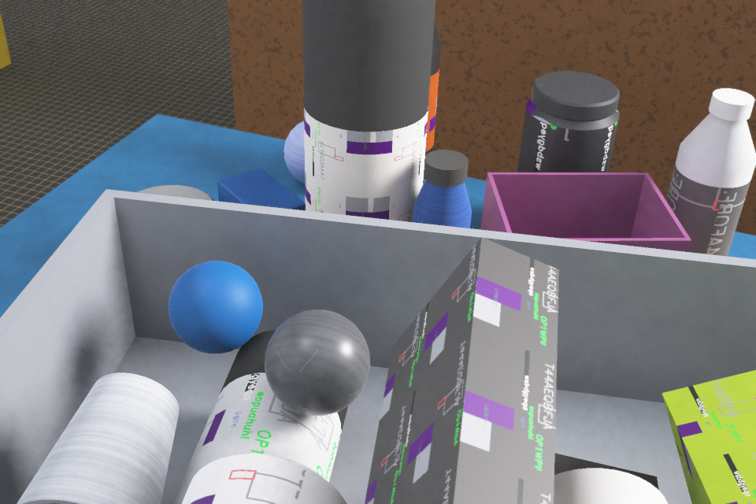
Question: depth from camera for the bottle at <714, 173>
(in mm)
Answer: Roughly 664 mm.

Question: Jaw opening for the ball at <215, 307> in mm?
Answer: Roughly 55 mm.

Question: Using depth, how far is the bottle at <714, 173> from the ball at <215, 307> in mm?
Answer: Roughly 392 mm.

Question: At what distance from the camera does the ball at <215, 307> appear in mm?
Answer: Roughly 508 mm.

